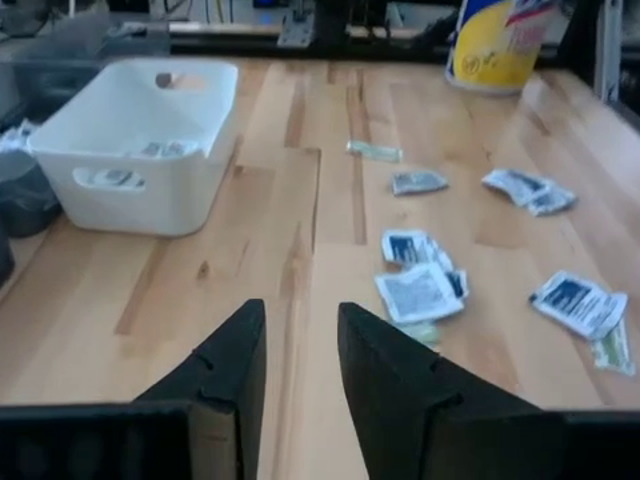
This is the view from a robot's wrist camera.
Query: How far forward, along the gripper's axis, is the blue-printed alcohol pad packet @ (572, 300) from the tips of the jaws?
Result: 19.0 centimetres
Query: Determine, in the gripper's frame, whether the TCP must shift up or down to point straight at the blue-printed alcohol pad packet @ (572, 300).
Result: down
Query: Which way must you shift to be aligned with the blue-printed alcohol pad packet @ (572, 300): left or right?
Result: right
